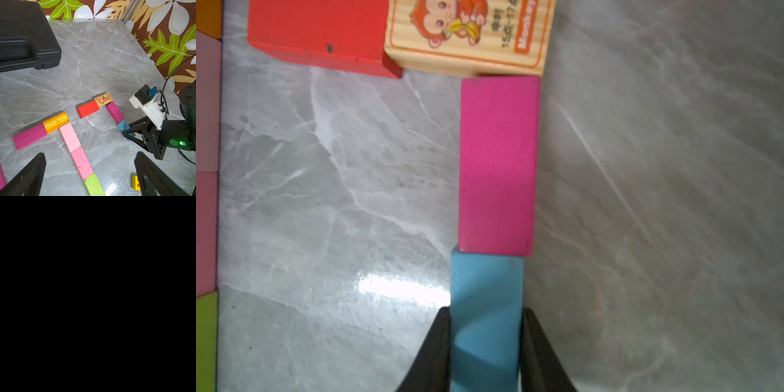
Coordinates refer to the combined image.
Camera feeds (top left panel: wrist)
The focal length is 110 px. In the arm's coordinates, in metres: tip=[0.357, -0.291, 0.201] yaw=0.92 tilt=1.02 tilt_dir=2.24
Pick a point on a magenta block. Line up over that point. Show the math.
Magenta block: pixel (30, 136)
Where the gripper would land: (59, 160)
Error right in the image ≈ -0.068 m
Error up in the image ≈ 0.041 m
Image right, in the arm's axes = (cos(yaw), sin(yaw)) = (cos(0.92), sin(0.92)) = (0.606, 0.796)
Image up, in the arm's axes = (-sin(yaw), cos(yaw)) = (-0.796, 0.606)
Move = error right × image right + error up × image up = -0.068 × (0.606, 0.796) + 0.041 × (-0.796, 0.606) = (-0.074, -0.029) m
Target = tip + move = (0.357, -0.291) + (-0.074, -0.029) = (0.283, -0.320) m
Distance to move = √((-0.074)² + (-0.029)²) = 0.079 m
Already lined up (within 0.02 m)? 0.079 ≥ 0.02, so no
